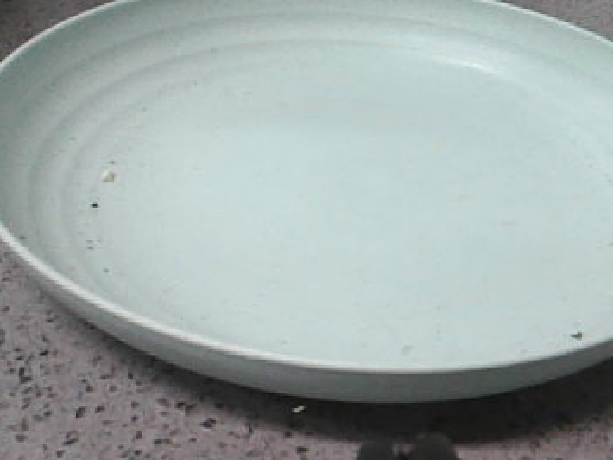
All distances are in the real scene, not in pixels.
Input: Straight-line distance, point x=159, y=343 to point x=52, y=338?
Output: 0.043 m
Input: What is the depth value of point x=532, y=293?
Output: 0.210 m
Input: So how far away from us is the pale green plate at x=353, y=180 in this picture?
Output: 0.251 m
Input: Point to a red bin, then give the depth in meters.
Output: not in this picture
